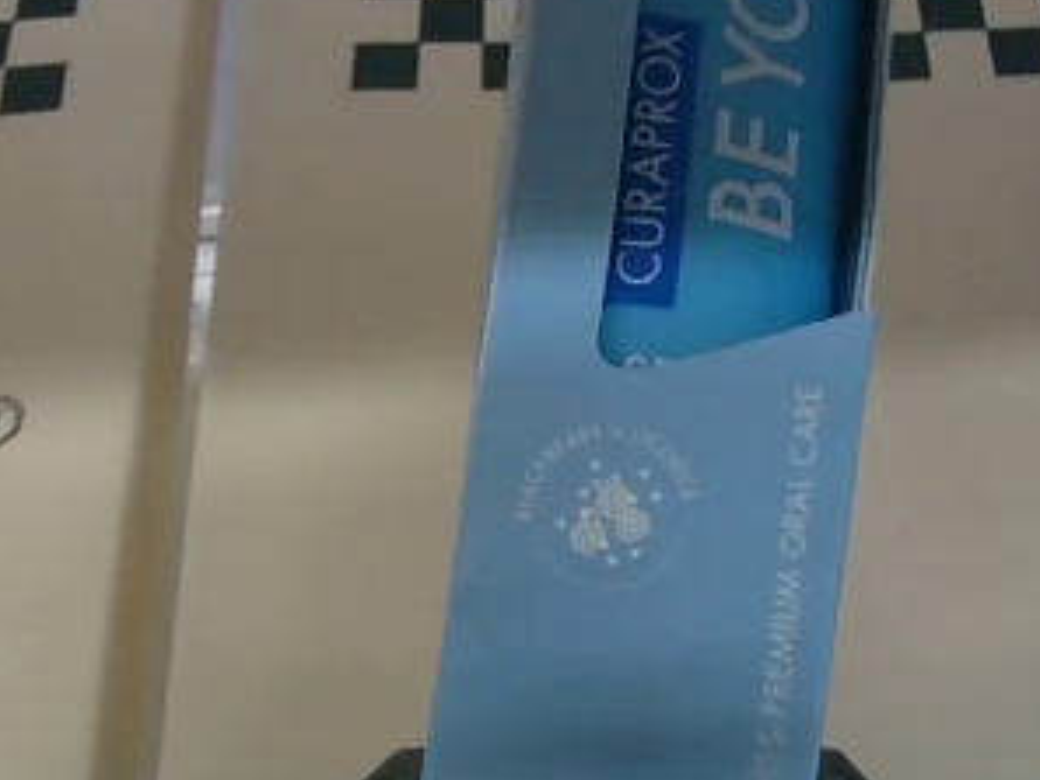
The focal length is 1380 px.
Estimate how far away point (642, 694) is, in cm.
12.6
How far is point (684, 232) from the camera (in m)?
0.130
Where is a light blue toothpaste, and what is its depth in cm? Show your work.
Position in the image: (677, 383)
Edge pixels: (483, 332), (866, 378)
Size in pixels = √((866 - 483)² + (378 - 332)²) = 386 px
Real size ≈ 3.6 cm
Distance = focal length · real size / size in pixels = 1380 · 3.6 / 386 = 12.9 cm
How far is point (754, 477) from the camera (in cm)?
12.7
